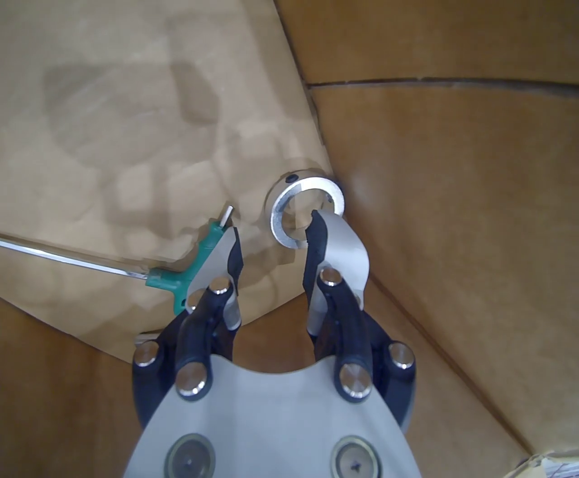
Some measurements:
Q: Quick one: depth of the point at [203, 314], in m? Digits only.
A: 0.074
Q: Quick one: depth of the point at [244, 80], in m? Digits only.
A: 0.102
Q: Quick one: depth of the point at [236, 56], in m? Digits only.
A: 0.097
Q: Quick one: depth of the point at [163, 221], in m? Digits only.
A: 0.124
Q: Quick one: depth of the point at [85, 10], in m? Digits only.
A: 0.071
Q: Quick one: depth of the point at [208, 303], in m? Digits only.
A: 0.078
